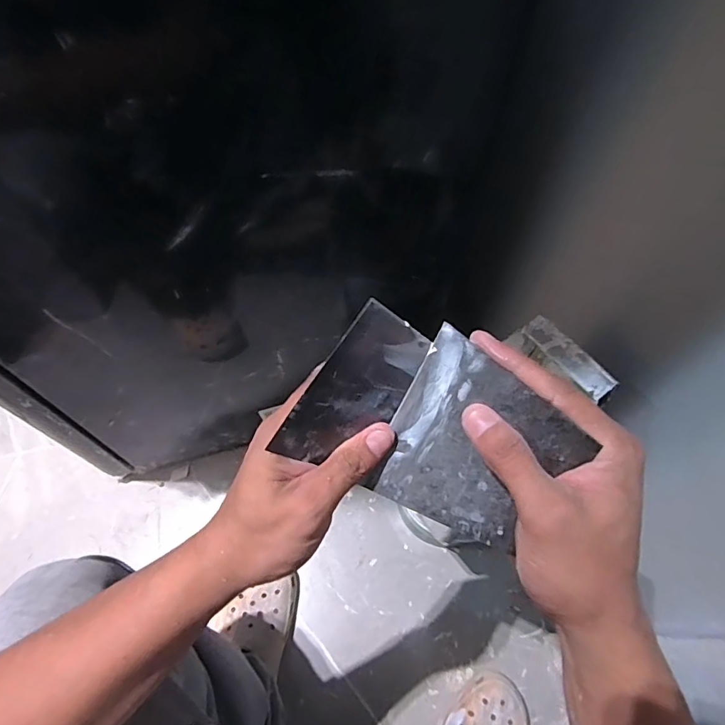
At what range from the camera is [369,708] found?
2.342ft

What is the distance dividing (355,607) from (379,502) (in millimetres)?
170

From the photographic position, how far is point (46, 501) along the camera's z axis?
0.840 metres

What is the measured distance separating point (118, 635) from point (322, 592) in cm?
58.8

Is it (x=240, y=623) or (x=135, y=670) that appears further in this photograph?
(x=240, y=623)

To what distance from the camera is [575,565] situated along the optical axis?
8.79 inches

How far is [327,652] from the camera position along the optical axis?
29.49 inches

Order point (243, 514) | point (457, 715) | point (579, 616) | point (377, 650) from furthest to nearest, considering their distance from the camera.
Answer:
point (377, 650), point (457, 715), point (243, 514), point (579, 616)

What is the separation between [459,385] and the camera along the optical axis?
10.48 inches

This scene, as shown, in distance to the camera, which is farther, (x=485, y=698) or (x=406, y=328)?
(x=485, y=698)

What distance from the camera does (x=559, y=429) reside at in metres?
0.250

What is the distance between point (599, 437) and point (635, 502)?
3.4 centimetres

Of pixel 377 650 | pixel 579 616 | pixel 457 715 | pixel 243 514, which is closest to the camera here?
pixel 579 616

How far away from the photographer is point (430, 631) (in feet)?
2.526

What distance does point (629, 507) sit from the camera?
0.768 ft

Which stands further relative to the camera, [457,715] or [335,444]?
[457,715]

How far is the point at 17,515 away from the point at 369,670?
651 millimetres

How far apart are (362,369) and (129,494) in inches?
30.18

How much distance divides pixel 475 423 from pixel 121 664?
0.232 meters

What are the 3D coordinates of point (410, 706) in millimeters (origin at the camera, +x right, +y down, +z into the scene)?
(71, 510, 720)

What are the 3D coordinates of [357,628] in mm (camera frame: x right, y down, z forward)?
(-7, 423, 769)

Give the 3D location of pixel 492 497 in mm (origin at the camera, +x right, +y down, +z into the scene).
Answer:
(72, 75, 268)

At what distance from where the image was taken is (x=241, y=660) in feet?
1.933
